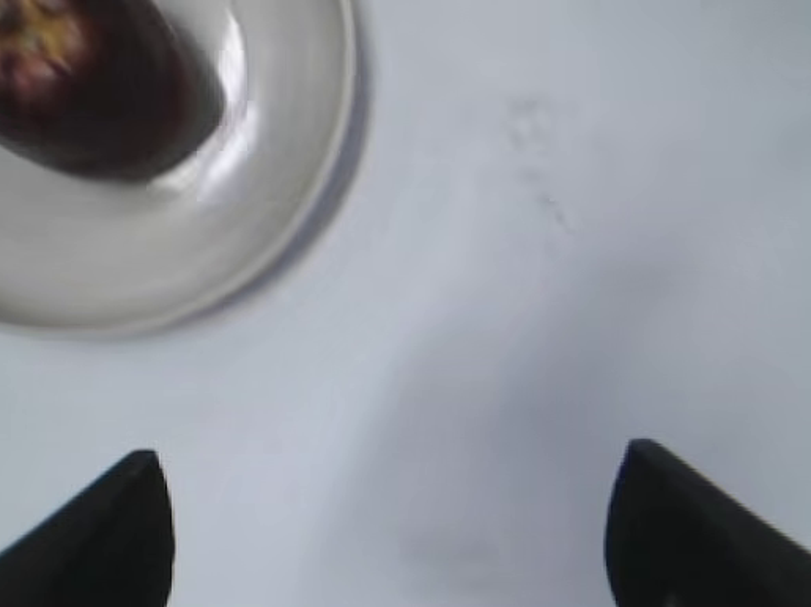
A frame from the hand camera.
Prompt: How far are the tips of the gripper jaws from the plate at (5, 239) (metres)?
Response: The gap is 0.242 m.

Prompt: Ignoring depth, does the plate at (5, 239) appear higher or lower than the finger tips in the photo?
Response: The plate at (5, 239) is higher in the photo.

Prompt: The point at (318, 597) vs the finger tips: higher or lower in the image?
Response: In the image, the point at (318, 597) appears lower than the finger tips.

